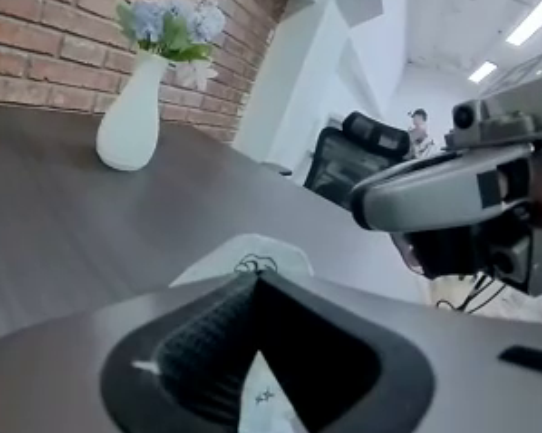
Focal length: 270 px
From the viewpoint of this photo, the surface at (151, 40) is 31 centimeters away.
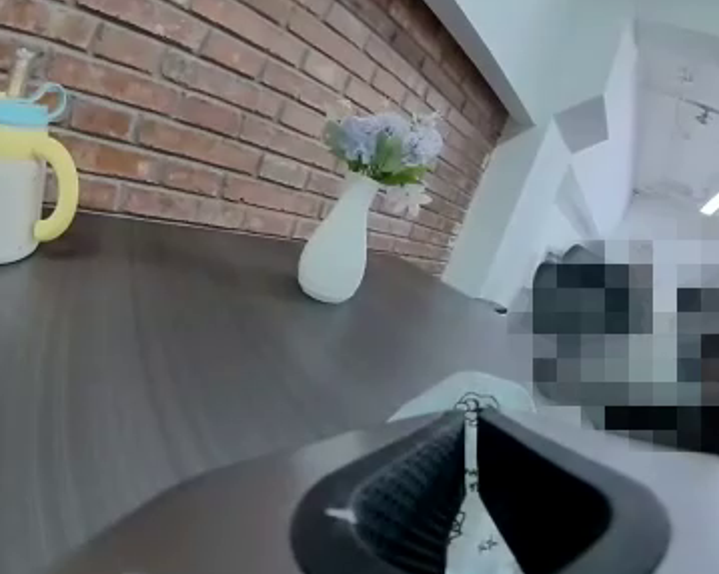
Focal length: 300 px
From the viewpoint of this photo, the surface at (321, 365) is 34 centimeters away.
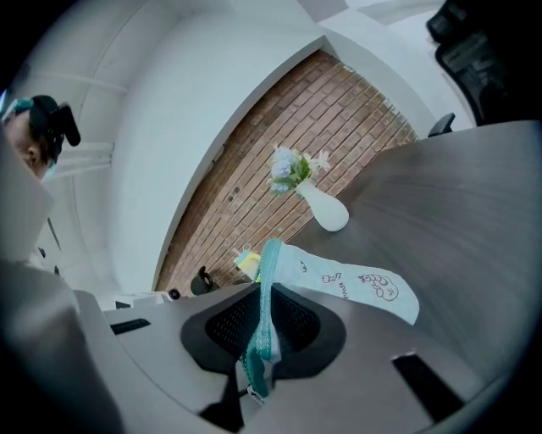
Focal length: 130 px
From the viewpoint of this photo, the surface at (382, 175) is 37 centimeters away.
